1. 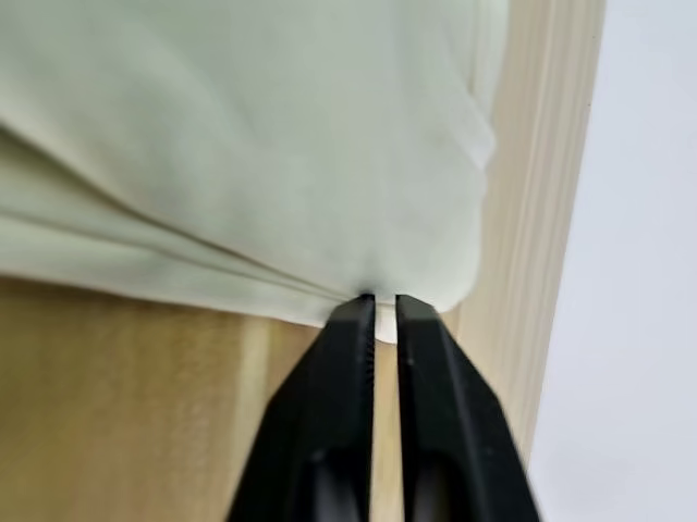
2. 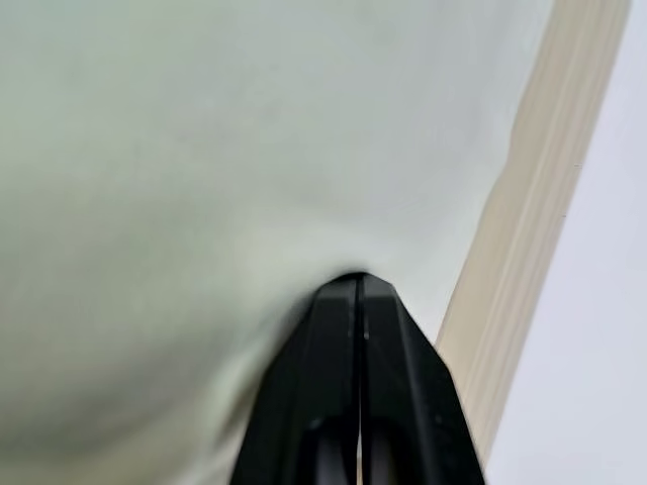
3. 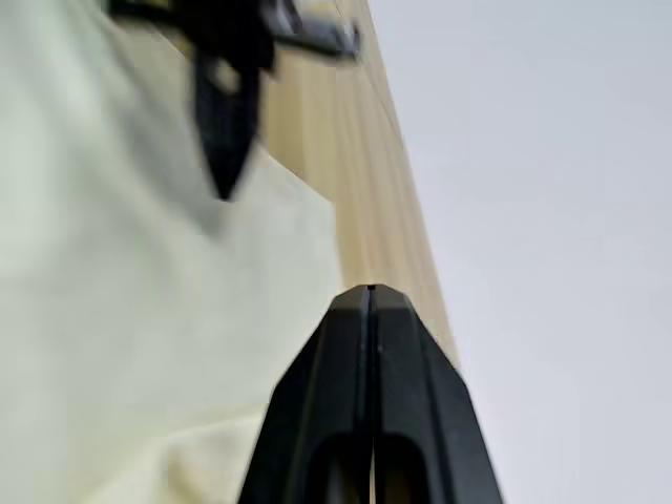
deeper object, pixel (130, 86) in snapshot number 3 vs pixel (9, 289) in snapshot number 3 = pixel (130, 86) in snapshot number 3
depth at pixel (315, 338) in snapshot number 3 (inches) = 2.7
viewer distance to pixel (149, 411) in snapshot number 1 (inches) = 2.9
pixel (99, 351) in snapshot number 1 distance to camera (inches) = 2.6
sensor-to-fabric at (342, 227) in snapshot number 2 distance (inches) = 3.2
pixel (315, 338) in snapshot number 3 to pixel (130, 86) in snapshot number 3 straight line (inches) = 9.2
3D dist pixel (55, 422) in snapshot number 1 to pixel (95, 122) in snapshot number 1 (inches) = 2.2
